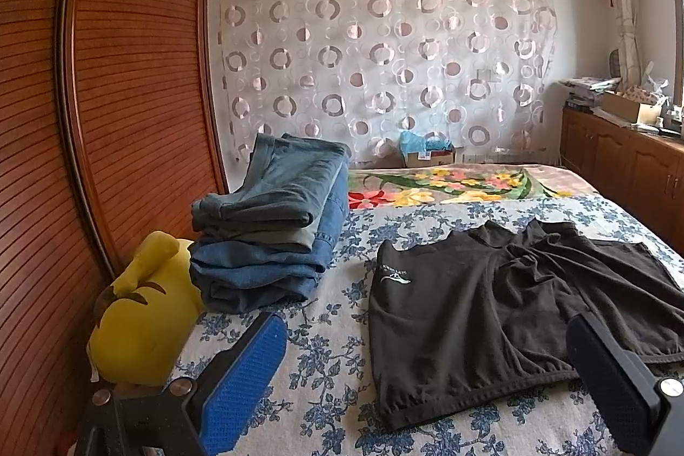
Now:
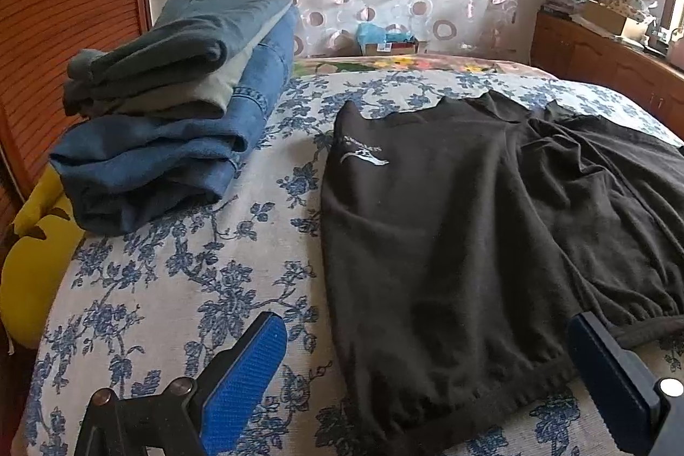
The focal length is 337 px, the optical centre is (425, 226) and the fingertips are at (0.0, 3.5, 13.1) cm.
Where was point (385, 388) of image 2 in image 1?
[393, 390]
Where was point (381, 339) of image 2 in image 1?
[394, 371]
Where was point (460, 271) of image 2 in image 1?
[440, 342]
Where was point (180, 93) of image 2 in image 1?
[283, 237]
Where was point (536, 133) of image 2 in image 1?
[511, 255]
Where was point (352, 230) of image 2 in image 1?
[386, 321]
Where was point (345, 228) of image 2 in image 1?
[382, 319]
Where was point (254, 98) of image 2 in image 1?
[327, 240]
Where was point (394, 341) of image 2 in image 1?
[401, 372]
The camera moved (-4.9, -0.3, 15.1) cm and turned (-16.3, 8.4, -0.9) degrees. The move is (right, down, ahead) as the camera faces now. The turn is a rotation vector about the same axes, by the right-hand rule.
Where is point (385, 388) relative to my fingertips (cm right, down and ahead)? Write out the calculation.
Same point in image 1: (393, 390)
Lens distortion: too large to triangulate
Depth by eye ≈ 11.5 cm
Right of the camera ≈ -1.5 cm
Down from the camera ≈ 6.0 cm
Offset = (right, down, depth) - fingertips = (-1.5, 6.0, 11.5) - (0.0, 3.5, 13.1) = (-1.5, 2.5, -1.6) cm
Would the fingertips close on that exact spot? no
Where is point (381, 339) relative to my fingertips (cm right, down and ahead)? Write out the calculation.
Same point in image 1: (394, 371)
Lens distortion: too large to triangulate
Depth by eye ≈ 13.6 cm
Right of the camera ≈ -1.9 cm
Down from the camera ≈ 4.8 cm
Offset = (right, down, depth) - fingertips = (-1.9, 4.8, 13.6) - (0.0, 3.5, 13.1) = (-1.9, 1.3, 0.5) cm
Would the fingertips close on that exact spot? maybe
